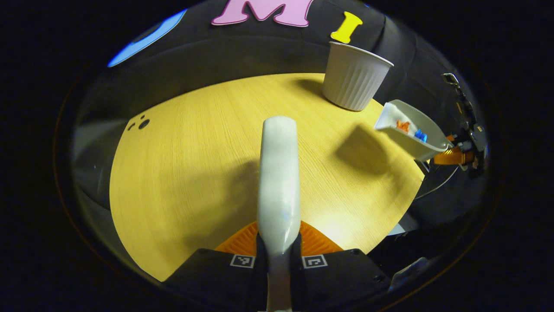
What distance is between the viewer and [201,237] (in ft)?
0.541

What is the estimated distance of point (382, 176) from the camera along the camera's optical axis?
0.812 ft

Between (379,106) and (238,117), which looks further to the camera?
(379,106)

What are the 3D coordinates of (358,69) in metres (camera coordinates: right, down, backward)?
(0.209, -0.263, -0.234)

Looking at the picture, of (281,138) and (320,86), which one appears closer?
(281,138)

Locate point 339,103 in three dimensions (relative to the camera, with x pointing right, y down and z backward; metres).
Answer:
(0.200, -0.202, -0.373)

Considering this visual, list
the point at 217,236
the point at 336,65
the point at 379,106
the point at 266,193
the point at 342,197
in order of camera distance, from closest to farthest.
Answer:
1. the point at 266,193
2. the point at 217,236
3. the point at 342,197
4. the point at 336,65
5. the point at 379,106

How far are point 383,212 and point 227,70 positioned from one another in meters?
0.700

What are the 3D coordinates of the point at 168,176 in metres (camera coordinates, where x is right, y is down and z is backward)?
(-0.221, 0.038, -0.217)

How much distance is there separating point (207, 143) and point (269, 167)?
21.2 cm

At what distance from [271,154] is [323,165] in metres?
0.158

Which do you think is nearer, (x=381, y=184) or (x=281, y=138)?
(x=281, y=138)

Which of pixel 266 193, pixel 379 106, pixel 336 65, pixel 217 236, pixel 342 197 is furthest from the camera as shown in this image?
pixel 379 106

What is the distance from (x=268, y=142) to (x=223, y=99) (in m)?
0.355

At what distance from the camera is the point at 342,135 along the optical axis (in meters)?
0.307

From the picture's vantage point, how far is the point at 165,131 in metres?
0.288

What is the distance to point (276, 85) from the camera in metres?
0.457

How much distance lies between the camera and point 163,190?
19.9 cm

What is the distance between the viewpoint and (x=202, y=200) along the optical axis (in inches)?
7.99

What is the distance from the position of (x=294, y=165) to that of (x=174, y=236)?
24.3cm

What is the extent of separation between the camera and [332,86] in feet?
1.133

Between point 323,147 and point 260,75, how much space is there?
482 mm

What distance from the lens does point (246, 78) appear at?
489mm
